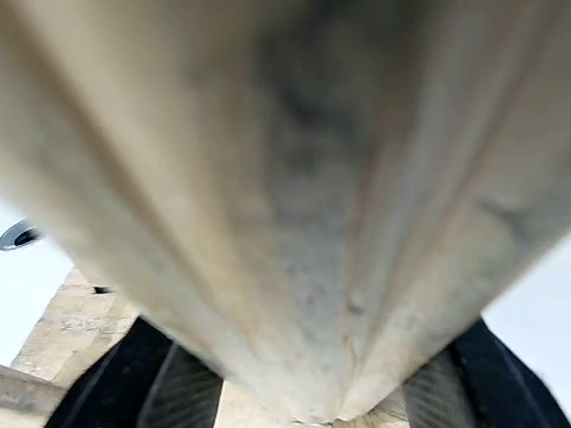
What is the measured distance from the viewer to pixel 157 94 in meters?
0.042

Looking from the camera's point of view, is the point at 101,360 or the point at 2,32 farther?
the point at 101,360

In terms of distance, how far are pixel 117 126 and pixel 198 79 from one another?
1.1cm

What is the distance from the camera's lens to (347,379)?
0.204 feet

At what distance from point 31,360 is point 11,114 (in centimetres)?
22.9

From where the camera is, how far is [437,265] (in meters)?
0.042

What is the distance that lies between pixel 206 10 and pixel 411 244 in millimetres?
32

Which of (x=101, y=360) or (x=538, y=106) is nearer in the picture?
(x=538, y=106)

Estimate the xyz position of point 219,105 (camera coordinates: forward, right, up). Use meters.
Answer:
(0.040, -0.007, 0.011)

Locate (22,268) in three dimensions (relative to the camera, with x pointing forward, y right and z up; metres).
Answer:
(0.320, -0.216, -0.046)

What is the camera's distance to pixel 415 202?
40mm

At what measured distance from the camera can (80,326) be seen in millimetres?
222

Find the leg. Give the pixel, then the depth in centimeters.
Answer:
[322, 169], 4.0 centimeters

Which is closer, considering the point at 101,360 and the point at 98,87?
the point at 98,87

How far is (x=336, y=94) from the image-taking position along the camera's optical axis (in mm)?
38

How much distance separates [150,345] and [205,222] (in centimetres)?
3.2

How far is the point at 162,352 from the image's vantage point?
61 mm

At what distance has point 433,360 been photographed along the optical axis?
60 mm
